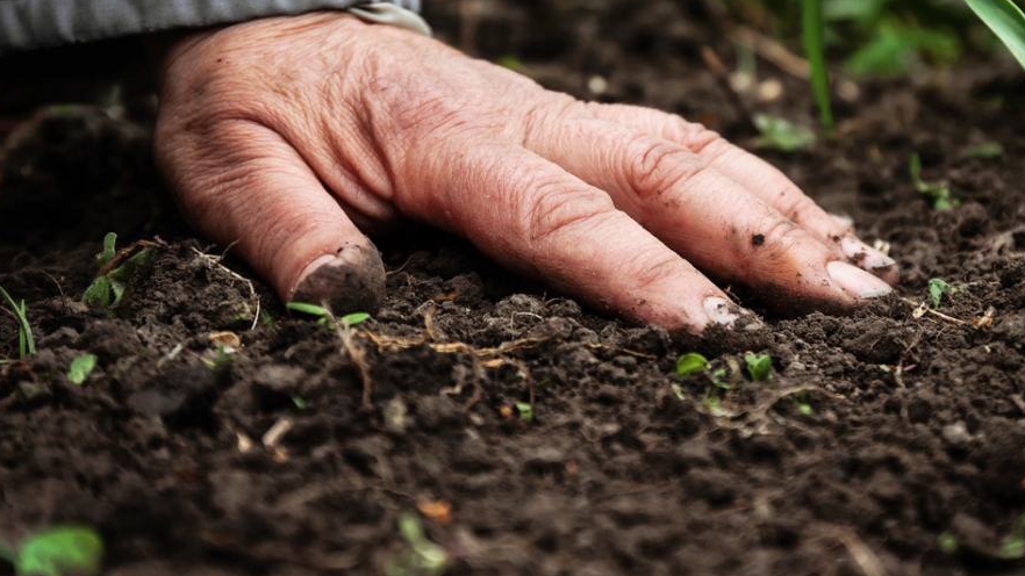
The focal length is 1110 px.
**Question:** Report the depth value at the small green sprout located at 327,315.
[A] 27.5 centimeters
[B] 52.1 centimeters
[C] 14.5 centimeters
**Answer:** A

